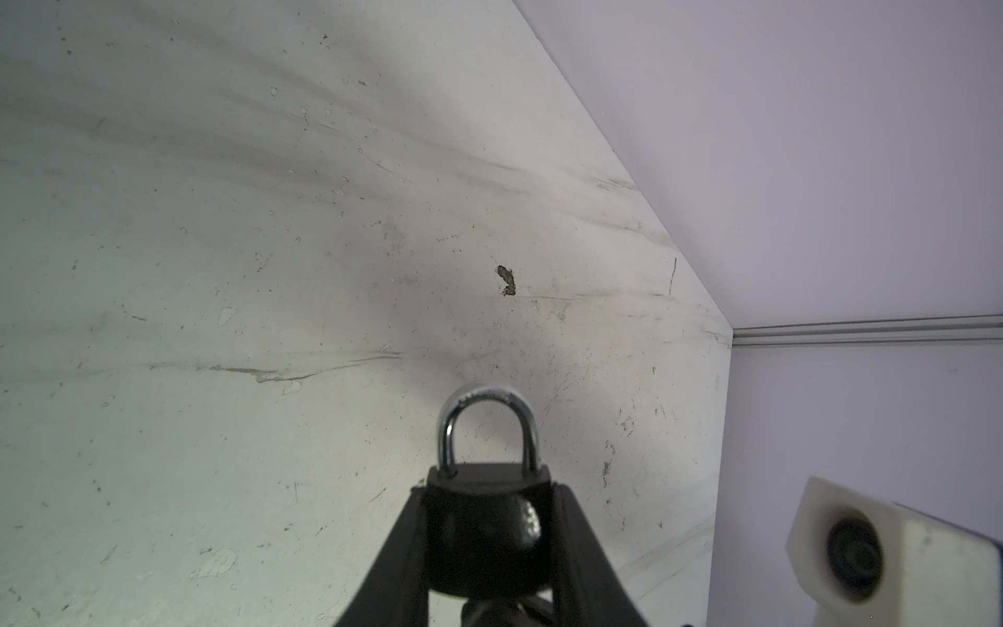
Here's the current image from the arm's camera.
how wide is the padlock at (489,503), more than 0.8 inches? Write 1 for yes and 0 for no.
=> 1
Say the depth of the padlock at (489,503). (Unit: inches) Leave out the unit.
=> 3
